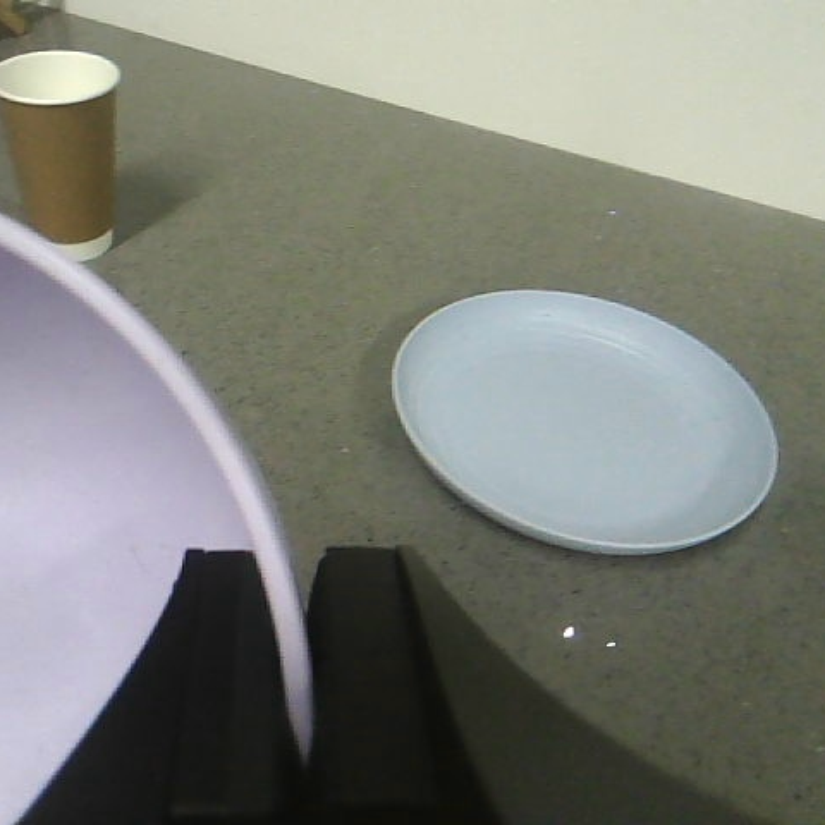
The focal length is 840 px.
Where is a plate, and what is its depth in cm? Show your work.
Pixel: (576, 416)
Opposite edges: (395, 360), (770, 485)
Apparent span = √((770 − 395)² + (485 − 360)²) = 395 px
Physical span ≈ 21.8 cm
Depth = focal length × physical span ÷ apparent span = 840 × 21.8 ÷ 395 = 46.4 cm
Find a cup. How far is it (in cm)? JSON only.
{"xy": [76, 193], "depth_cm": 60.7}
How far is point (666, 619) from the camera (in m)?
0.42
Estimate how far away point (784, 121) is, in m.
0.72
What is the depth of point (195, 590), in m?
0.10
